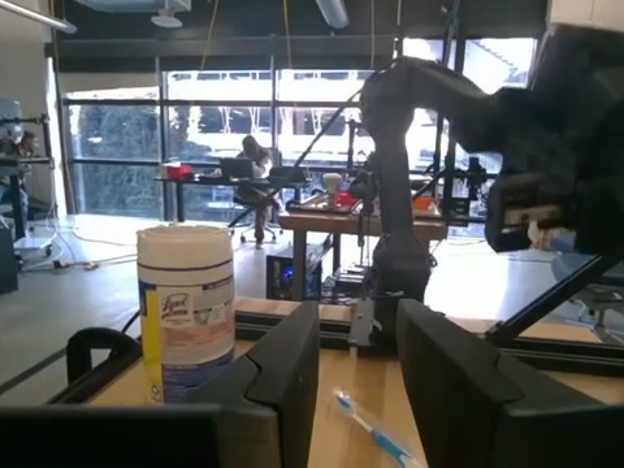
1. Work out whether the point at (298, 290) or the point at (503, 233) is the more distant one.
point at (298, 290)
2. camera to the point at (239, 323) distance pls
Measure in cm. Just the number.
71.0
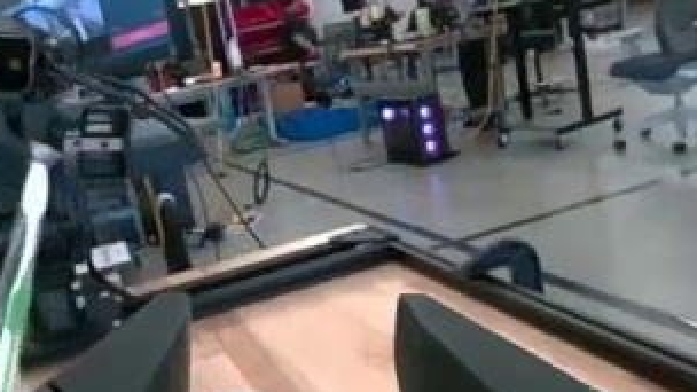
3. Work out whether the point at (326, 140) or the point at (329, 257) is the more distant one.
point at (326, 140)
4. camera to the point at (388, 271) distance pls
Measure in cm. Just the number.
81.9
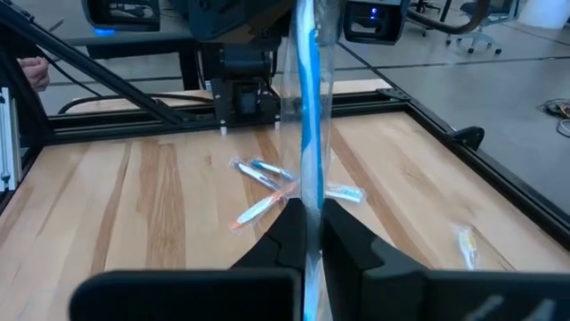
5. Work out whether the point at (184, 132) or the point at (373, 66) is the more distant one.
point at (373, 66)
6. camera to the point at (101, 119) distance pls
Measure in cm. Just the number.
54.1
